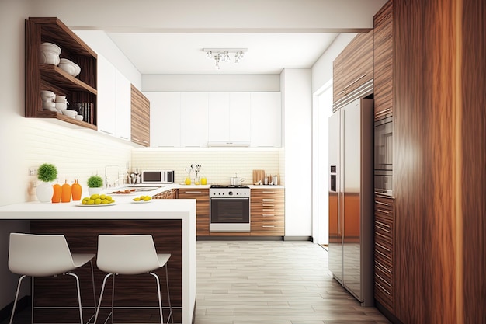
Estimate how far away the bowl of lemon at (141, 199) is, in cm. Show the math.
Endpoints: (132, 199), (152, 199)
Actual size: about 17.0 cm
Apparent size = 152 - 132 = 20 px
Focal length: about 380 px
Distance from the camera = focal length * actual size / apparent size = 380 * 17.0 / 20 = 323.0 cm
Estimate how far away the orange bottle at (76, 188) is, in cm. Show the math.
Endpoints: (76, 179), (76, 201)
Actual size: about 20.1 cm
Apparent size = 201 - 179 = 22 px
Distance from the camera = focal length * actual size / apparent size = 380 * 20.1 / 22 = 347.2 cm
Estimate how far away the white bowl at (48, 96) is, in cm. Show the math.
Endpoints: (40, 96), (56, 96)
Actual size: about 13.1 cm
Apparent size = 56 - 40 = 16 px
Distance from the camera = focal length * actual size / apparent size = 380 * 13.1 / 16 = 311.1 cm
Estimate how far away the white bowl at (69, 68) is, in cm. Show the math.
Endpoints: (59, 60), (80, 73)
Actual size: about 22.3 cm
Apparent size = sqrt((80 - 59)^2 + (73 - 60)^2) = 25 px
Distance from the camera = focal length * actual size / apparent size = 380 * 22.3 / 25 = 339.0 cm
